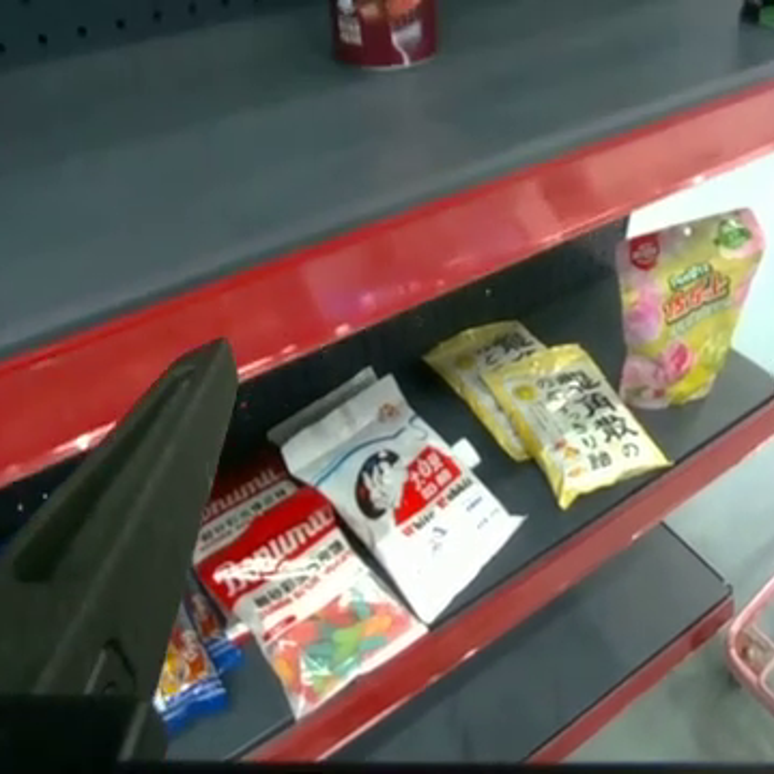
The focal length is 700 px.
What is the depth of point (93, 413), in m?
0.262
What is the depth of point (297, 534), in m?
0.611
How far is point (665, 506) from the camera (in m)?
0.717
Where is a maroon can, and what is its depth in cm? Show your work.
Pixel: (396, 39)
Edges: (334, 34), (437, 34)
Apparent size = 437 − 334 = 103 px
Actual size ≈ 6.2 cm
Distance from the camera = focal length × actual size / apparent size = 700 × 6.2 / 103 = 42.1 cm
